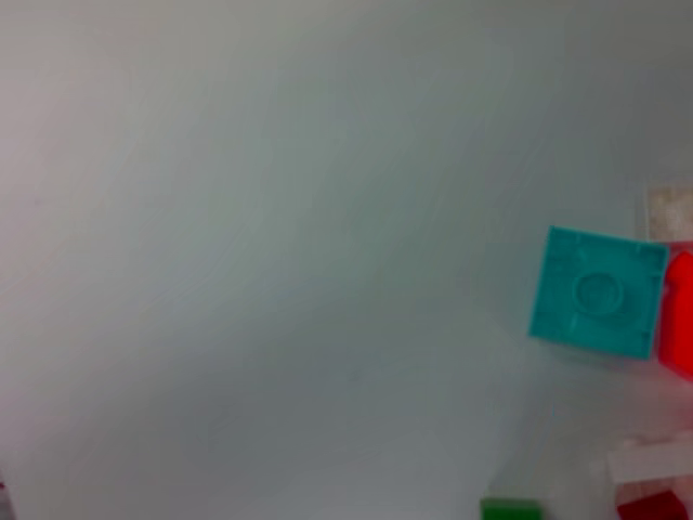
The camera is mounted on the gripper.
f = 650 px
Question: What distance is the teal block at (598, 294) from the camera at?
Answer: roughly 182 mm

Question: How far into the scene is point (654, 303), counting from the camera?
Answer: roughly 179 mm

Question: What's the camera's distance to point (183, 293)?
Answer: roughly 216 mm

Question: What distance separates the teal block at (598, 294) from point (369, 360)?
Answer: roughly 68 mm

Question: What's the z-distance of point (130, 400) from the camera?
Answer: roughly 214 mm

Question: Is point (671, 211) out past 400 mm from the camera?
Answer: no

